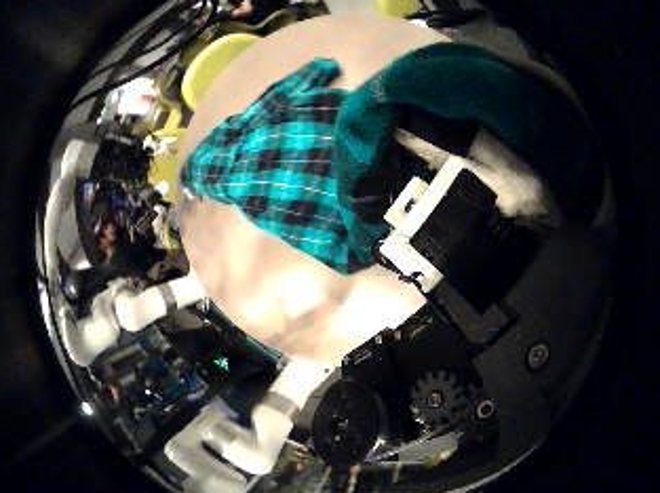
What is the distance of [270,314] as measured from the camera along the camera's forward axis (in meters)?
0.31

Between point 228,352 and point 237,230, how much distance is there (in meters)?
0.41

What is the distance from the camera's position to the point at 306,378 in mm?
340

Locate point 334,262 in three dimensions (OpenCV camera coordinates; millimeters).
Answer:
(6, 23, 226)

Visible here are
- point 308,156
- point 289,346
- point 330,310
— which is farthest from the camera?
point 289,346

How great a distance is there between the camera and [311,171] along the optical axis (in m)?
0.21

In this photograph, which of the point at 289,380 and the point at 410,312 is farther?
the point at 289,380

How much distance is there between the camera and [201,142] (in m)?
0.23

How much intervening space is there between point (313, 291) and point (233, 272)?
198mm

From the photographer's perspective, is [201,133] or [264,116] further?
[201,133]

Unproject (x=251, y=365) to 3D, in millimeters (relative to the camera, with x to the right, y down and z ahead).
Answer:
(-245, 381, 398)

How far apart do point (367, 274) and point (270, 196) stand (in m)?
0.19

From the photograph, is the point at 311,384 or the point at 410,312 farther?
the point at 311,384

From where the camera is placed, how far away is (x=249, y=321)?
333 mm

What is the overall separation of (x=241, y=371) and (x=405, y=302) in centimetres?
50.4

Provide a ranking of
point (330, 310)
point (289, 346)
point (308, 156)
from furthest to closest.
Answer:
point (289, 346)
point (330, 310)
point (308, 156)

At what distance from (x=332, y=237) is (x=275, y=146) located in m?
0.17

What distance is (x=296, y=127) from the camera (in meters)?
0.20

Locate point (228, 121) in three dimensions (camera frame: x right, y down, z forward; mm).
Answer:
(-197, -246, 220)

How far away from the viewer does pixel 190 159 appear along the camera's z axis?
0.761ft

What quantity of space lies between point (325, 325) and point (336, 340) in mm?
36

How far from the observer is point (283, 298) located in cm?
28.8

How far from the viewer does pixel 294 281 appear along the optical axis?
0.901 feet
